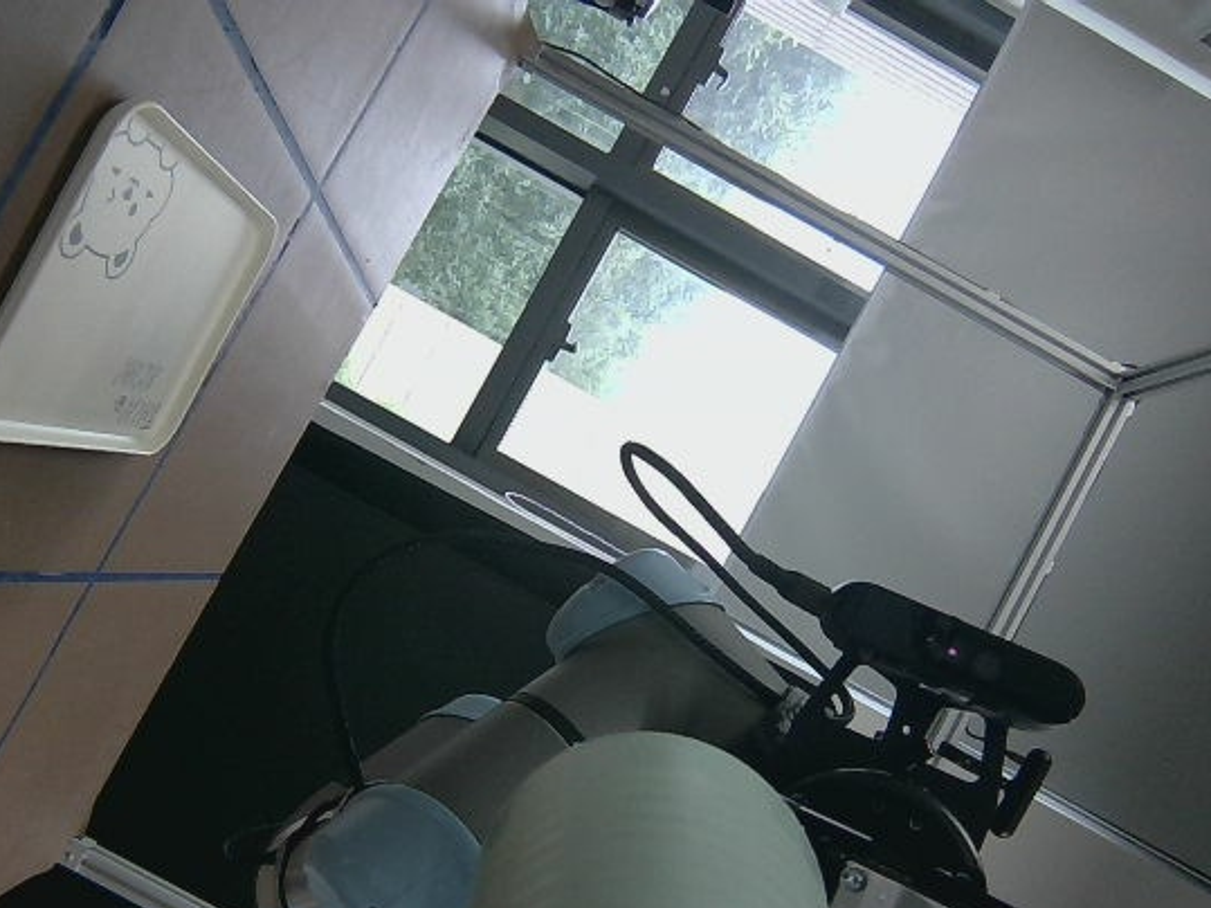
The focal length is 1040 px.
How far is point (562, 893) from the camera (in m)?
0.142
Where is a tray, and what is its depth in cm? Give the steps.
Location: (138, 279)
Endpoints: (46, 444), (205, 152)
Span in the image = sqrt((205 - 46)^2 + (444 - 152)^2) = 332 px
Actual span ≈ 22.4 cm
Depth = focal length * actual span / span in the image = 1040 * 22.4 / 332 = 70.2 cm
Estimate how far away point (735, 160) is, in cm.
131.1
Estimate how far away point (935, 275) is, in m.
1.312
